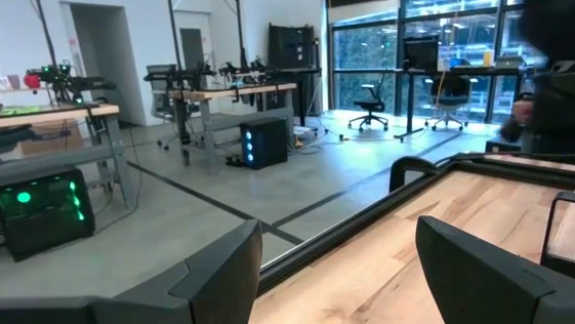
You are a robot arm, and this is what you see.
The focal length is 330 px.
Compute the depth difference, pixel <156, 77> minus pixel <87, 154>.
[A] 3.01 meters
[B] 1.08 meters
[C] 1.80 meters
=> B
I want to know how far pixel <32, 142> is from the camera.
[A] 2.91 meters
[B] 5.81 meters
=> A
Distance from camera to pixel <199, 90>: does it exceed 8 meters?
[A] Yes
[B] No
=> B
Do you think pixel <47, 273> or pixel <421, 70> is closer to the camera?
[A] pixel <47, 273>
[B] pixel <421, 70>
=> A
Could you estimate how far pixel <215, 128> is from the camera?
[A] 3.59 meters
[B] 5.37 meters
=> A
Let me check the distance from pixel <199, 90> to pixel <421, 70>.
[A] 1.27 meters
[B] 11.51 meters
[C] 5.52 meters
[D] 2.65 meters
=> D
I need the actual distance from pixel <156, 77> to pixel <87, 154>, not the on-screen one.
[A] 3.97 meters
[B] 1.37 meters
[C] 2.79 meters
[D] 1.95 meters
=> B
